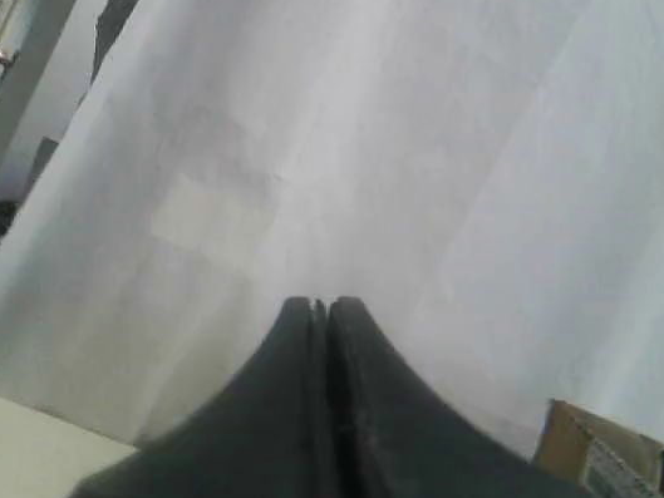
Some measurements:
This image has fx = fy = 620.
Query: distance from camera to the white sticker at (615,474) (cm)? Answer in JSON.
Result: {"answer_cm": 44.3}
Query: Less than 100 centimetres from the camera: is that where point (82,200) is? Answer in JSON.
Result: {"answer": true}
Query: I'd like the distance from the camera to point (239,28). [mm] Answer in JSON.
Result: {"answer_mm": 534}
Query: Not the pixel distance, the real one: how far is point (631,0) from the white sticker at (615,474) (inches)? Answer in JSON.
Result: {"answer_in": 16.0}
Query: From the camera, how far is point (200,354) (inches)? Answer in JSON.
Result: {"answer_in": 23.8}
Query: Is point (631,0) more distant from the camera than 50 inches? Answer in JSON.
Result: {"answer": false}
